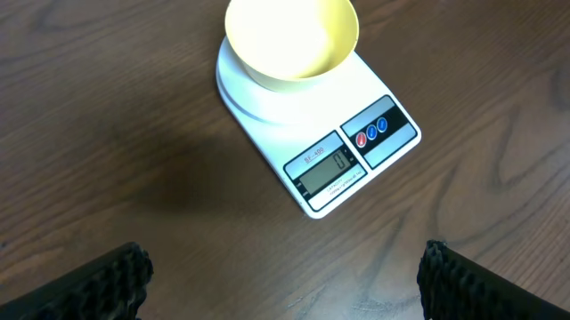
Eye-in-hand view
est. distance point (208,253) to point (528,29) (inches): 18.9
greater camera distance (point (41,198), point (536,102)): point (536,102)
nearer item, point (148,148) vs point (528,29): point (148,148)
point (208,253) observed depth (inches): 10.7
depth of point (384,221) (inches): 11.4
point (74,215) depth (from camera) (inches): 10.9
